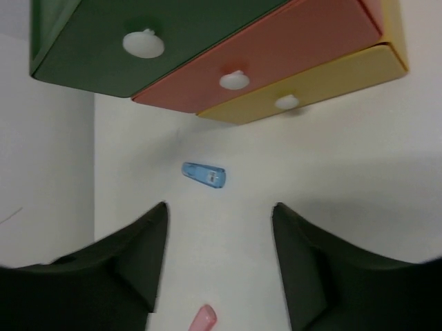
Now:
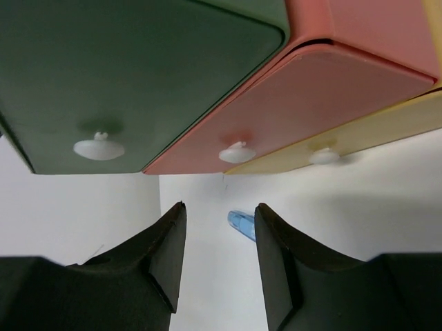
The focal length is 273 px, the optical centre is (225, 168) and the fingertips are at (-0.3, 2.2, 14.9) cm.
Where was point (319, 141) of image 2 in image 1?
[282, 89]
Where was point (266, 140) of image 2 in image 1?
[257, 73]
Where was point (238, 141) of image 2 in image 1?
[238, 70]
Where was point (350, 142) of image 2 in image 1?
[304, 93]
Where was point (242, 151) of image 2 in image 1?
[241, 77]
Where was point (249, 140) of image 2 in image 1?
[245, 70]
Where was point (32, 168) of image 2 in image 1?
[31, 67]
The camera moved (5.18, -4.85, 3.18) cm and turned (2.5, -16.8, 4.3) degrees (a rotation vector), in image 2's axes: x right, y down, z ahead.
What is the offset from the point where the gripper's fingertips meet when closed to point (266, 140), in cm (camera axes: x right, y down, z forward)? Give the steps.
Match in image 1: (257, 73)
Lens distortion: small
With the camera's turn undone = (257, 73) rotated by (-2.5, 16.8, -4.3) degrees = (335, 74)
Parallax in x = 335 − 266 = 69 px
Pixels from centre = 335 − 225 = 110 px
Depth = (focal length × move right − pixels from centre × move ahead) / parallax = (273 × 5.18 − 110 × 3.18) / 69 = (1414.14 − 349.8) / 69 = 1064.34 / 69 = 15.4 cm
Right of the camera = (x − centre x) × depth / focal length = (266 − 225) × 15.4 / 273 = 2.3 cm
Down from the camera = (y − centre y) × depth / focal length = (140 − 168) × 15.4 / 273 = -1.6 cm
Offset = (right, down, depth) − fingertips = (2.3, -1.6, 15.4) − (-0.3, 2.2, 14.9) = (2.6, -3.8, 0.5) cm
Between the fingers? no
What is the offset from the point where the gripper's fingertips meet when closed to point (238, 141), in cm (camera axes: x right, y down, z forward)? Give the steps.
Match in image 1: (238, 70)
Lens distortion: small
With the camera's turn undone = (238, 70) rotated by (-2.5, 16.8, -4.3) degrees = (313, 75)
Parallax in x = 313 − 238 = 75 px
Pixels from centre = 313 − 225 = 88 px
Depth = (focal length × move right − pixels from centre × move ahead) / parallax = (273 × 5.18 − 88 × 3.18) / 75 = (1414.14 − 279.84) / 75 = 1134.3 / 75 = 15.1 cm
Right of the camera = (x − centre x) × depth / focal length = (238 − 225) × 15.1 / 273 = 0.7 cm
Down from the camera = (y − centre y) × depth / focal length = (141 − 168) × 15.1 / 273 = -1.5 cm
Offset = (right, down, depth) − fingertips = (0.7, -1.5, 15.1) − (-0.3, 2.2, 14.9) = (1.0, -3.7, 0.2) cm
Between the fingers? no
